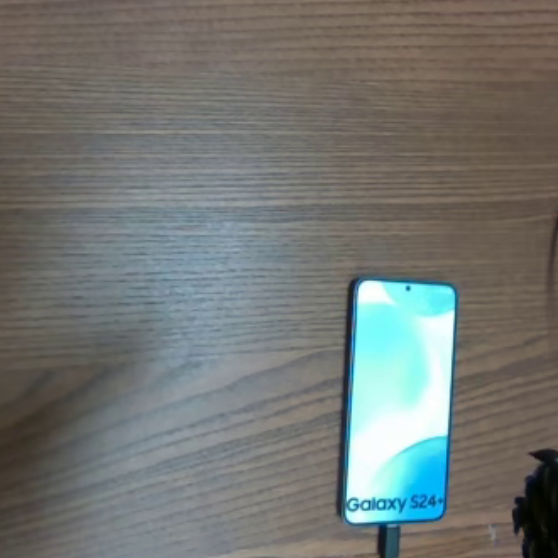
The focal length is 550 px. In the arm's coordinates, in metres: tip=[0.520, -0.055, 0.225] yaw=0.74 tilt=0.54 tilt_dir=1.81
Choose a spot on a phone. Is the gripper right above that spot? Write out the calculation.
Phone: pixel (401, 342)
Going straight down, the gripper lands at: (112, 365)
Offset right in the picture ≈ 0.181 m
Offset up in the picture ≈ 0.012 m
Picture right, in the arm's axes = (cos(yaw), sin(yaw)) = (cos(0.74), sin(0.74)) = (0.738, 0.674)
Picture up, in the arm's axes = (-sin(yaw), cos(yaw)) = (-0.674, 0.738)
Move = offset right × picture right + offset up × picture up = 0.181 × (0.738, 0.674) + 0.012 × (-0.674, 0.738) = (0.125, 0.131) m
Target = tip + move = (0.520, -0.055) + (0.125, 0.131) = (0.645, 0.076) m
Distance to move = √(0.125² + 0.131²) = 0.181 m
Lined up (within 0.02 m)? 0.181 ≥ 0.02, so no
